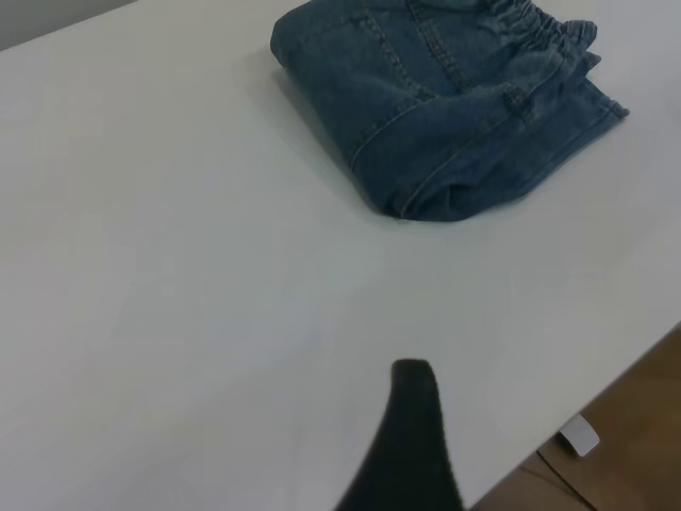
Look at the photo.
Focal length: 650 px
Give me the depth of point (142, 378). 44.7 centimeters.
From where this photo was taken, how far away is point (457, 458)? 43.2 centimeters.
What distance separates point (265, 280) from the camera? 49.6 centimeters.
